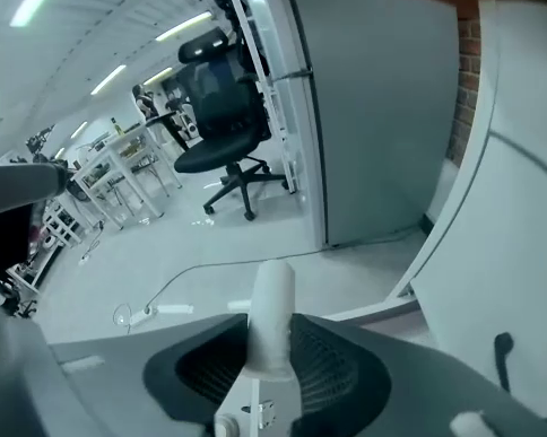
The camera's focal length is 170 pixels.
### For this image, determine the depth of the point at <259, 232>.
974 mm

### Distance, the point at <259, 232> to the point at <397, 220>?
704 mm

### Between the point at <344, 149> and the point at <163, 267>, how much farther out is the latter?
499 mm

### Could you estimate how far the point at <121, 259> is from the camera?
1149 mm

